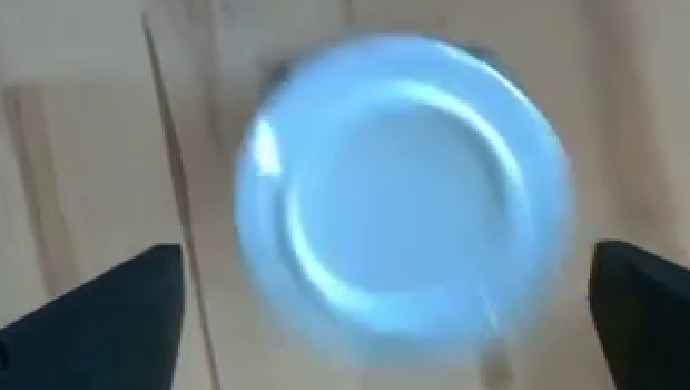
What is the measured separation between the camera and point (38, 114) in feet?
0.662

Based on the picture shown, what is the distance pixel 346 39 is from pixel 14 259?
0.115 m

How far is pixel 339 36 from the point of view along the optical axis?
197 mm

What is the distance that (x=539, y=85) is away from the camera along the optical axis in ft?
0.650

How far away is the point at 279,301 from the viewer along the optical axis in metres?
0.101

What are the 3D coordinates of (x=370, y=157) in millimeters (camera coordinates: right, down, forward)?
(3, -5, 94)

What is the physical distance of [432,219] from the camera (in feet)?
0.315

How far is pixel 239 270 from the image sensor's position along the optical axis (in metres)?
0.209

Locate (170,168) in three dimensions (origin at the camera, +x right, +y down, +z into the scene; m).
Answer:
(-0.050, -0.008, 0.204)

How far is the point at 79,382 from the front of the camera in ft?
0.226

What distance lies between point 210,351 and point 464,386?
0.075 metres

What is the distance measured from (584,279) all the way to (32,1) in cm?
17.4

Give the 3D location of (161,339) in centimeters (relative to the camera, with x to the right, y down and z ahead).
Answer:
(-2.3, 1.8, 9.2)

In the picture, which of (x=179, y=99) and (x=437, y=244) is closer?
(x=437, y=244)

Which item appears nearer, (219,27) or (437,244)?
(437,244)

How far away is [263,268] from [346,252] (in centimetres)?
1.2

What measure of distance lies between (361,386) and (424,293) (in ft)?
0.410

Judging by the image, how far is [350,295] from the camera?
0.324 ft

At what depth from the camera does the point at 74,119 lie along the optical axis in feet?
0.662

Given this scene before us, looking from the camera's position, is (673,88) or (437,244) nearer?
(437,244)

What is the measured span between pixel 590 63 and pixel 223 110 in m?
0.102
